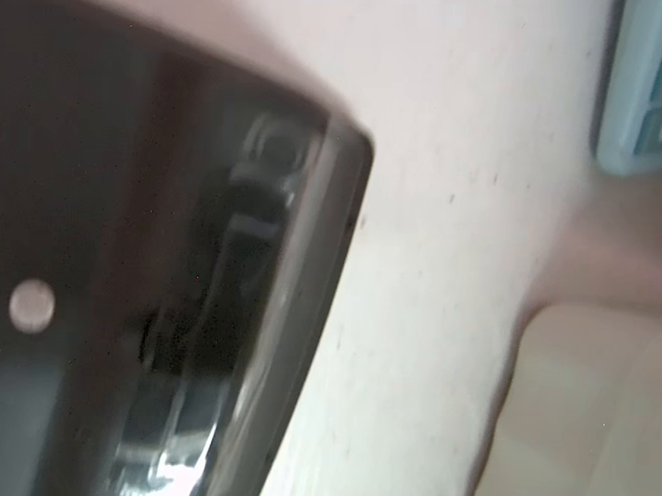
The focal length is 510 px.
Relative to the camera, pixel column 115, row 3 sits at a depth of 11.0 cm.
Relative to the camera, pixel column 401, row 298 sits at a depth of 18.6 cm.
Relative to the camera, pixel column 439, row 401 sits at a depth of 21.0 cm.
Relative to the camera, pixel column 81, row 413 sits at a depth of 10.1 cm.
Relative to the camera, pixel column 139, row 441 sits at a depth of 10.5 cm.
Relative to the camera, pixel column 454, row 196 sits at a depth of 18.8 cm.
